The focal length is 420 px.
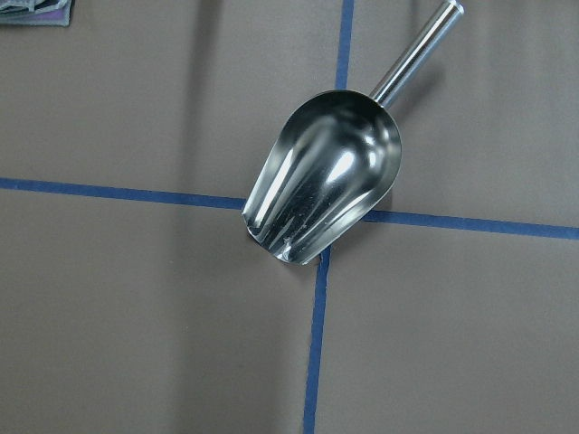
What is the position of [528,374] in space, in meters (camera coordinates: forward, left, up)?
(0.338, -0.193, -0.129)

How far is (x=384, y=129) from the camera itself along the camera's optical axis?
32.4 centimetres

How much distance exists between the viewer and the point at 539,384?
336mm

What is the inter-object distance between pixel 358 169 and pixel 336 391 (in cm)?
18.5

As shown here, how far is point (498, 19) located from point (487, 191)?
15.2cm

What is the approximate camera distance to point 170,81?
38.3 centimetres

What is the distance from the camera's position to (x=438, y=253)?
1.152 feet

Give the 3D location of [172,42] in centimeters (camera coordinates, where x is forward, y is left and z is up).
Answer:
(38.7, 10.9, 16.0)

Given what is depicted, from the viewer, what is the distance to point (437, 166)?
1.171 ft

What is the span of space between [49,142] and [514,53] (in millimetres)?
424

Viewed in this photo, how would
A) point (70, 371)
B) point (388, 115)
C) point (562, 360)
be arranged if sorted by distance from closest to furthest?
point (388, 115), point (562, 360), point (70, 371)

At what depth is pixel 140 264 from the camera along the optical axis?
371 mm

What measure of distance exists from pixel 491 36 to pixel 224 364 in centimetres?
36.6

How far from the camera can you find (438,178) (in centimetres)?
35.6

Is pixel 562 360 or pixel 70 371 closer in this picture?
pixel 562 360

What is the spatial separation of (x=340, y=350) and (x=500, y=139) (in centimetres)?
22.4

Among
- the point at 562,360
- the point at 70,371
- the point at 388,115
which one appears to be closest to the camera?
the point at 388,115

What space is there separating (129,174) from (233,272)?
0.13 metres

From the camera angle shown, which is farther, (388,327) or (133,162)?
(133,162)

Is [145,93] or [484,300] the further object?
[145,93]

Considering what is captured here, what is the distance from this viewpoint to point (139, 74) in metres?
0.39

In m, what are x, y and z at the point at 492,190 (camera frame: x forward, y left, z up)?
(0.352, -0.170, 0.021)

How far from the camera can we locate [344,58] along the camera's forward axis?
37.2 centimetres
